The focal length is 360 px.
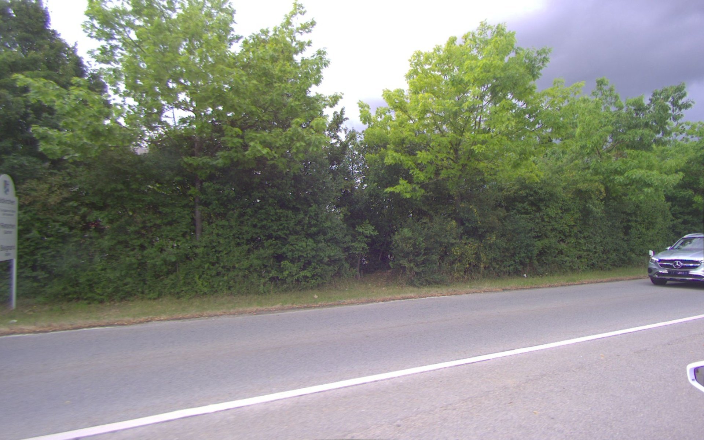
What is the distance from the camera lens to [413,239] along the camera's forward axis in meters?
11.6

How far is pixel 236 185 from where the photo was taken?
369 inches

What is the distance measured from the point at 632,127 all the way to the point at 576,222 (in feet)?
15.5

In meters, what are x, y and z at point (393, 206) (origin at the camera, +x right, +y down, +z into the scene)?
(1.74, -0.69, 16.25)

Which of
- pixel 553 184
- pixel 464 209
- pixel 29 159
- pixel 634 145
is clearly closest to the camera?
pixel 29 159

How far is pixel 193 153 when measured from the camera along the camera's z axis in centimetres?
857

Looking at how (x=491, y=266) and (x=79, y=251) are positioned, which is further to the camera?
(x=491, y=266)

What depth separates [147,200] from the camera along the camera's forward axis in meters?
9.12

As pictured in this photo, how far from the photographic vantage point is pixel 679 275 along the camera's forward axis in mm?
12568

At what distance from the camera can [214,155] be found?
28.5 feet

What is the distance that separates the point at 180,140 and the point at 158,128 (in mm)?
595

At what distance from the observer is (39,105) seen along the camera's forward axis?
353 inches

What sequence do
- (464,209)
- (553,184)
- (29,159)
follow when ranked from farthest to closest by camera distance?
(553,184) → (464,209) → (29,159)

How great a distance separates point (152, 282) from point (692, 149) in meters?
28.5

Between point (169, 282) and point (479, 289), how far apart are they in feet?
24.8

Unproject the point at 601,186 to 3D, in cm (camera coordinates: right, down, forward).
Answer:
(1126, -158, 1646)

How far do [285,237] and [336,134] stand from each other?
13.9 feet

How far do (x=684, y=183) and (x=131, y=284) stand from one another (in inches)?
1226

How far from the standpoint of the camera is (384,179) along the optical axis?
12.8m

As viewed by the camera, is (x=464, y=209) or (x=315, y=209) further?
(x=464, y=209)

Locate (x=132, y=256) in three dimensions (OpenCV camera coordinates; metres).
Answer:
(-5.23, 0.75, 8.48)

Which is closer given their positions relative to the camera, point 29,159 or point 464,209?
point 29,159

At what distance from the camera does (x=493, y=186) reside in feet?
41.3
